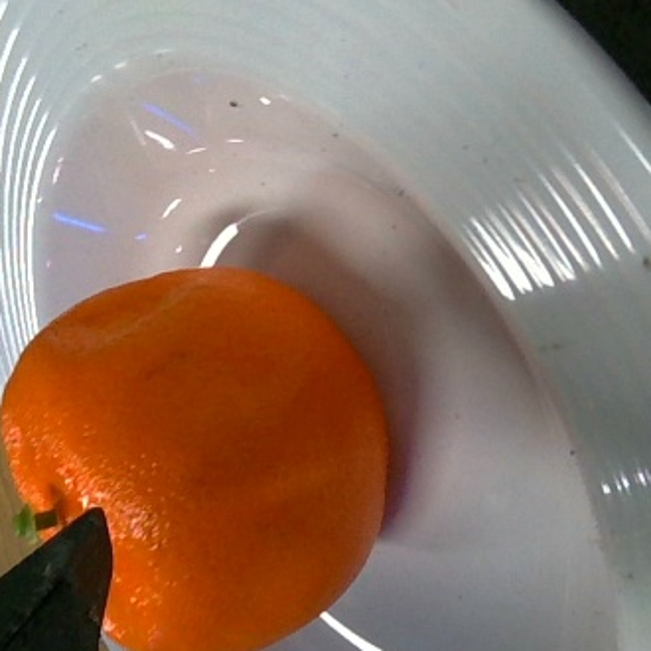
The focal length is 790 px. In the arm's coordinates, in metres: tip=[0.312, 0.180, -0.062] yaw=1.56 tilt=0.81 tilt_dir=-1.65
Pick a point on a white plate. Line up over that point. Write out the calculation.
White plate: pixel (573, 541)
Where the gripper would land: (559, 434)
Error right in the picture ≈ 0.006 m
Error up in the picture ≈ -0.018 m
Picture right, in the arm's axes = (cos(yaw), sin(yaw)) = (cos(1.56), sin(1.56)) = (0.011, 1.000)
Picture up, in the arm's axes = (-sin(yaw), cos(yaw)) = (-1.000, 0.011)
Move = error right · picture right + error up · picture up = 0.006 · (0.011, 1.000) + (-0.018) · (-1.000, 0.011) = (0.018, 0.006) m
New position = tip + move = (0.312, 0.180) + (0.018, 0.006) = (0.330, 0.186) m
Length of the move = √(0.018² + 0.006²) = 0.019 m
Lined up before moving (within 0.02 m)? 0.019 < 0.02, so yes
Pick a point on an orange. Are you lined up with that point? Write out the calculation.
Orange: pixel (190, 403)
Where the gripper would land: (559, 434)
Error right in the picture ≈ -0.042 m
Error up in the picture ≈ 0.002 m
Picture right, in the arm's axes = (cos(yaw), sin(yaw)) = (cos(1.56), sin(1.56)) = (0.011, 1.000)
Picture up, in the arm's axes = (-sin(yaw), cos(yaw)) = (-1.000, 0.011)
Move = error right · picture right + error up · picture up = -0.042 · (0.011, 1.000) + 0.002 · (-1.000, 0.011) = (-0.002, -0.042) m
New position = tip + move = (0.312, 0.180) + (-0.002, -0.042) = (0.310, 0.138) m
Length of the move = √((-0.002)² + (-0.042)²) = 0.042 m
Lined up (within 0.02 m)? 0.042 ≥ 0.02, so no
